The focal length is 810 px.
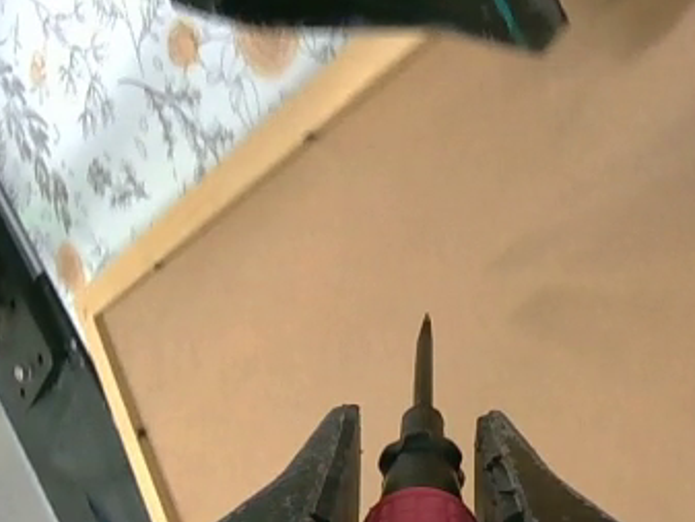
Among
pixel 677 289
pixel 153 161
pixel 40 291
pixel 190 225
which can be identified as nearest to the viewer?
pixel 677 289

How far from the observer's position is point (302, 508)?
3.81 inches

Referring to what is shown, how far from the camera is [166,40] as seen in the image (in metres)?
0.368

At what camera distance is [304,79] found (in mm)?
310

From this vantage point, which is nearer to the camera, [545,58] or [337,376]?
[545,58]

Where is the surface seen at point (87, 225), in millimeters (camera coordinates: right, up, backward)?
(-135, 17, -443)

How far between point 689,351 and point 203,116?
229mm

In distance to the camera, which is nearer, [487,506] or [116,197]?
[487,506]

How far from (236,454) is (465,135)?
19.4 cm

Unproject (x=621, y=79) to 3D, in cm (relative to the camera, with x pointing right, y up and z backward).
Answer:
(7.5, 5.0, -21.9)

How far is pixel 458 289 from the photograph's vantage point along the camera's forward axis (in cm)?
26.8

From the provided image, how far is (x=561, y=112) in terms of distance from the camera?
0.233m

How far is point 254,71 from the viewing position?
1.083ft

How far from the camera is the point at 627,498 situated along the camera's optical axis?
23.3 cm

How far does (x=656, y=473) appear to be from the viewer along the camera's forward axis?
22.4 centimetres

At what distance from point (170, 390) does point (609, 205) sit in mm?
252

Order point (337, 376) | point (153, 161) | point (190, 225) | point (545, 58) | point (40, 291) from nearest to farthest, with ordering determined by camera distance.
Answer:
point (545, 58) → point (337, 376) → point (190, 225) → point (153, 161) → point (40, 291)

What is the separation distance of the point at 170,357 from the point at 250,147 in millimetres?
124

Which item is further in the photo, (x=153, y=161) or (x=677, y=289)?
(x=153, y=161)

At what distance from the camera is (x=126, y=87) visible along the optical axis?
0.396m

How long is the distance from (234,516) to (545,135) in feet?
0.565

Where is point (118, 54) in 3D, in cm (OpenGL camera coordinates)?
(-10.5, 9.5, -39.6)

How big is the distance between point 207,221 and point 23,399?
236mm
